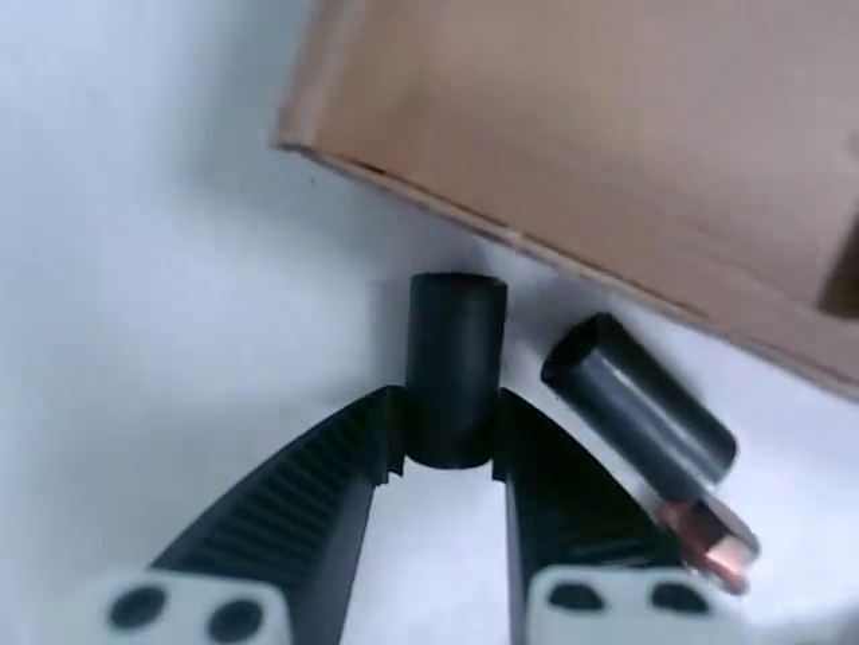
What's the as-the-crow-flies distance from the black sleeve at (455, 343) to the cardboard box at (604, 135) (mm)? It's about 46 mm.
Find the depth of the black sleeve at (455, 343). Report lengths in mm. I'd estimate 105 mm.
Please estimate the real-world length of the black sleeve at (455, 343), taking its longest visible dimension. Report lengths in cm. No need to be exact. Around 4 cm long.
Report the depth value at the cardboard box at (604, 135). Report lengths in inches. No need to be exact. It's about 4 in away.
